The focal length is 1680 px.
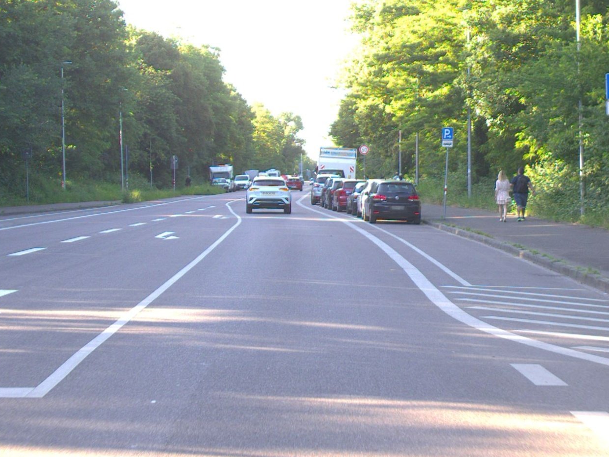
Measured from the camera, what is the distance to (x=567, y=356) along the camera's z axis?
14890mm

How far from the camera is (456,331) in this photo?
55.8ft

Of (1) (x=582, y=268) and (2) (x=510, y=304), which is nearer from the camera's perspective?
(2) (x=510, y=304)

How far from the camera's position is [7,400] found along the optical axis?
11.4 metres

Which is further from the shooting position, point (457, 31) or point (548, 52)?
point (457, 31)

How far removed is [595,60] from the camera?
1982 inches

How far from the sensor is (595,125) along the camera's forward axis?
50.1 meters

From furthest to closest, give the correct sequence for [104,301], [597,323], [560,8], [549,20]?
[549,20] > [560,8] > [104,301] > [597,323]

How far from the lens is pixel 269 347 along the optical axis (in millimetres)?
14912

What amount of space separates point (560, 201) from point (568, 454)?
160ft

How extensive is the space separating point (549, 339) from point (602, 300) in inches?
247

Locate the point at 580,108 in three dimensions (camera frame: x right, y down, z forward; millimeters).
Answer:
(8307, -3568, 50193)

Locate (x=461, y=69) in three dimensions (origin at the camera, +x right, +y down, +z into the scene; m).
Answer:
(7.13, -7.18, 76.14)

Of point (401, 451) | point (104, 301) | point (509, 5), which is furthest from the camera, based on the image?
point (509, 5)

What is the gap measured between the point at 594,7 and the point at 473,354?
41537 millimetres

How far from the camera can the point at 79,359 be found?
13795 mm

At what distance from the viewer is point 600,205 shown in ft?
161

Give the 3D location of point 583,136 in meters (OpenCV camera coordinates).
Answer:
(8.79, -2.86, 52.75)

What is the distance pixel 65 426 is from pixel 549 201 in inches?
1937

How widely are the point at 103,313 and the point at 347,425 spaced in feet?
27.1

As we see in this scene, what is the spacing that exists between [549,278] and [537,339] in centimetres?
1096

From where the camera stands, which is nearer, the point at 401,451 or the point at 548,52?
the point at 401,451

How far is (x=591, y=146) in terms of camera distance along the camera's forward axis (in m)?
50.1
